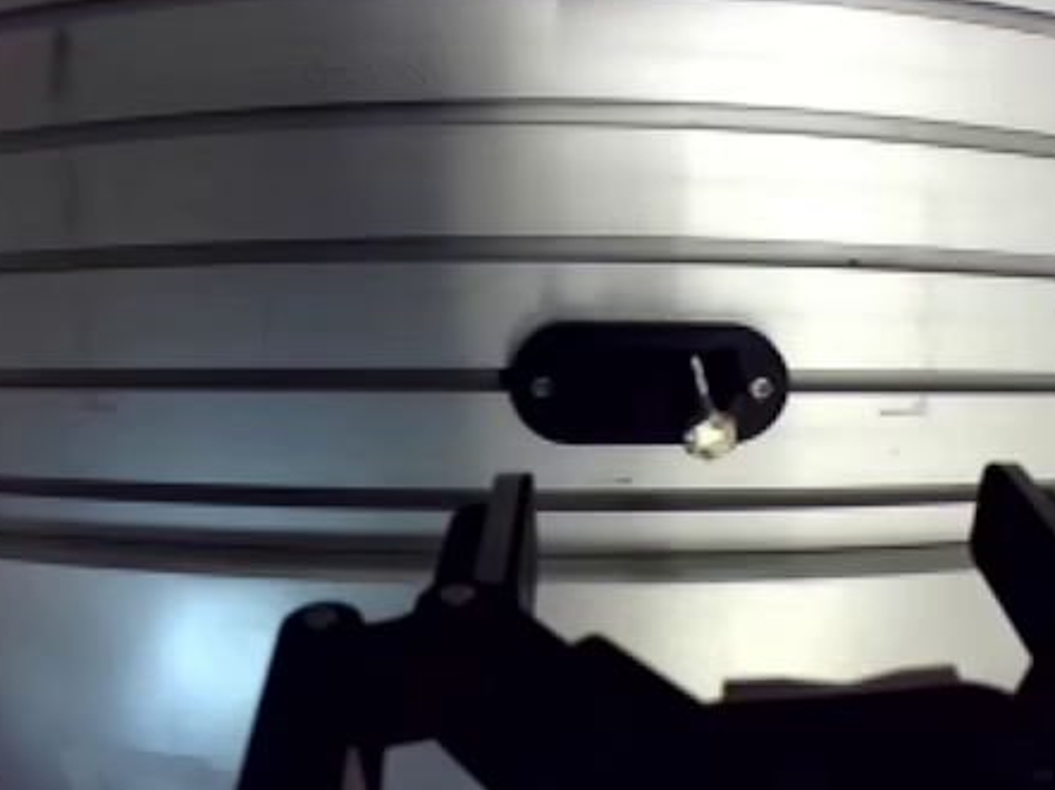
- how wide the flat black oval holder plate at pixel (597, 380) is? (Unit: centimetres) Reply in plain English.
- Width-wise, the flat black oval holder plate at pixel (597, 380) comes in at 4.5 centimetres.
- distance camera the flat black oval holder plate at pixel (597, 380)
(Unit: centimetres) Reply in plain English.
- The range from the camera to the flat black oval holder plate at pixel (597, 380) is 33.7 centimetres.
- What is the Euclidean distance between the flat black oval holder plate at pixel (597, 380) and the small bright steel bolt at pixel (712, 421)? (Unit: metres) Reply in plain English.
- The estimated distance from the small bright steel bolt at pixel (712, 421) to the flat black oval holder plate at pixel (597, 380) is 0.053 metres.
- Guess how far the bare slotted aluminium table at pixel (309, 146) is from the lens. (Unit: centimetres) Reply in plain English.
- Along the camera's viewing axis, the bare slotted aluminium table at pixel (309, 146) is 31.5 centimetres out.
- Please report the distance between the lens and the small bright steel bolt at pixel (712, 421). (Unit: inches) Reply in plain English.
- The camera is separated from the small bright steel bolt at pixel (712, 421) by 11.9 inches.
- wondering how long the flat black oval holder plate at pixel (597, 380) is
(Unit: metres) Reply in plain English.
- The true length of the flat black oval holder plate at pixel (597, 380), not its pixel size, is 0.108 metres.
